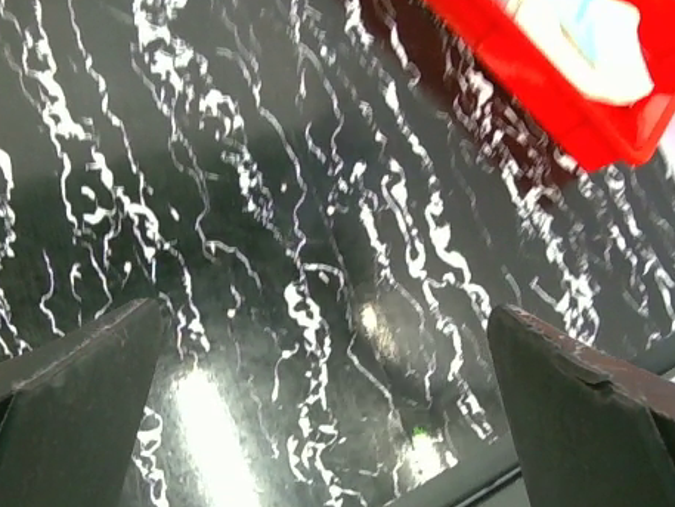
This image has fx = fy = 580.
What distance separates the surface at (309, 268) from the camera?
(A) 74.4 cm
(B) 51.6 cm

B

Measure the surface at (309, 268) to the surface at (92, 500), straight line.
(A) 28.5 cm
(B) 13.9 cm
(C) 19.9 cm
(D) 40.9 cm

D

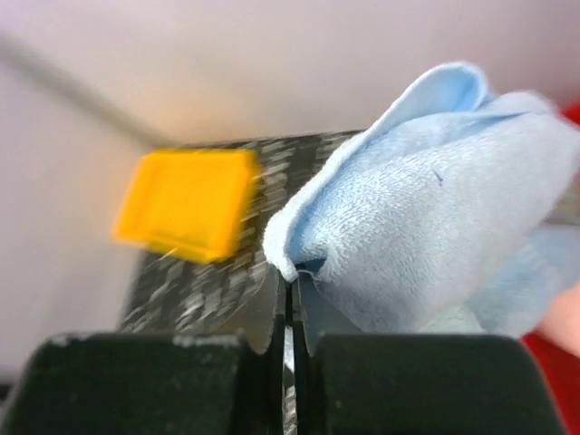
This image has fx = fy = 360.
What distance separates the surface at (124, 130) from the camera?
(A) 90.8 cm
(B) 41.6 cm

A

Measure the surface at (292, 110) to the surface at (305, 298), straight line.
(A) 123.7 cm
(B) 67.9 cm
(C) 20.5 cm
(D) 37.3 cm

B

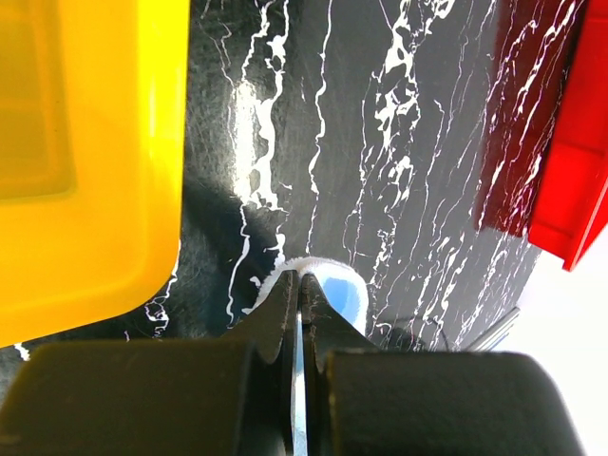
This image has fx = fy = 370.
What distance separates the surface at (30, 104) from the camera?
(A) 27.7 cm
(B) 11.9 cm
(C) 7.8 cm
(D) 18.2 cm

B

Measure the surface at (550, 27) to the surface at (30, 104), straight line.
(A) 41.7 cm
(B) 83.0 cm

A

